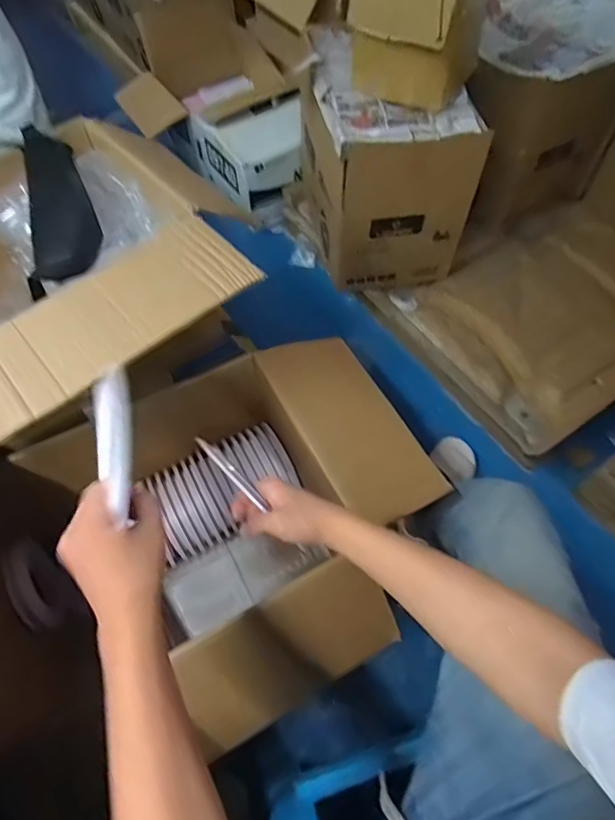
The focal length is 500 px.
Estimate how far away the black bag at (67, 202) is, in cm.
87.7
